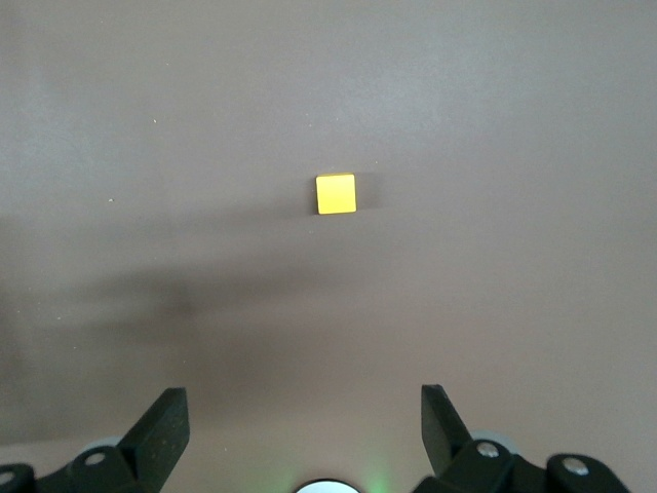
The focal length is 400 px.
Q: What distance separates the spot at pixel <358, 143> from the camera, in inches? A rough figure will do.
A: about 22 inches
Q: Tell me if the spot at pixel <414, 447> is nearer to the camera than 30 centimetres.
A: no
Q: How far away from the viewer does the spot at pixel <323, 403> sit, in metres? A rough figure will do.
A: about 0.66 metres
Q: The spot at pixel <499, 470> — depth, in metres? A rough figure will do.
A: about 0.10 metres
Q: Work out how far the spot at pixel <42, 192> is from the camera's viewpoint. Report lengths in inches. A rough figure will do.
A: about 23 inches
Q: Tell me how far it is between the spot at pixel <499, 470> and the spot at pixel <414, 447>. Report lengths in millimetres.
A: about 655 millimetres
